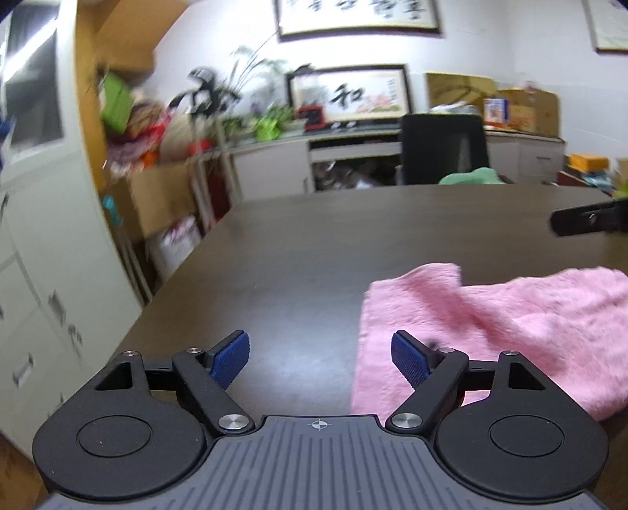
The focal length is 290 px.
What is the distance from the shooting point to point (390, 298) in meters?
0.243

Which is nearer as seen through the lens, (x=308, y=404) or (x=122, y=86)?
(x=308, y=404)

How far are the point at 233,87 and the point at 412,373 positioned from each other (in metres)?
2.045

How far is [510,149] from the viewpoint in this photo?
136.1 centimetres

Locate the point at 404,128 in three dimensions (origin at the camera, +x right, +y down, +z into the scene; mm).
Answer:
(419, -595, 1242)

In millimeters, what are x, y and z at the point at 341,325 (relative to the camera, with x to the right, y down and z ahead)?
(23, 58, 237)

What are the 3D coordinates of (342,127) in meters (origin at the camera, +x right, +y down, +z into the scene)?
(0.172, -0.784, 1.676)

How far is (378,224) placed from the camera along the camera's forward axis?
41.6 cm

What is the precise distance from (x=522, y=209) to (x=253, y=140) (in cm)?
145.9

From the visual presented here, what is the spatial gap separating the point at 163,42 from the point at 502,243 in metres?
2.597

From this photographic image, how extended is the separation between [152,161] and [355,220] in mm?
1827

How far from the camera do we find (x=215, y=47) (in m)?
1.690

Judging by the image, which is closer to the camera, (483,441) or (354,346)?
(483,441)

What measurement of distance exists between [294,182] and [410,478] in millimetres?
1577

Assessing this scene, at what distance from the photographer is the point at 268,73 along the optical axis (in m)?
1.735

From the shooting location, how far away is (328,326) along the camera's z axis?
23.9 centimetres

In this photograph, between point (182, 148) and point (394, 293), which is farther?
point (182, 148)

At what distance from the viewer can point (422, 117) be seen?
121.2 cm

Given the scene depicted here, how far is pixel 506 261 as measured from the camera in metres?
0.284

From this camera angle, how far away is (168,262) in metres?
1.461

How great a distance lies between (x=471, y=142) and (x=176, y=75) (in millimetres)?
2092

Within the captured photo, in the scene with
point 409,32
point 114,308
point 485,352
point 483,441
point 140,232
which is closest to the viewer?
point 483,441

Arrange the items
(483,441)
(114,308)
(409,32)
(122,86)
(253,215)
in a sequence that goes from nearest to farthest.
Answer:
(483,441)
(253,215)
(114,308)
(122,86)
(409,32)
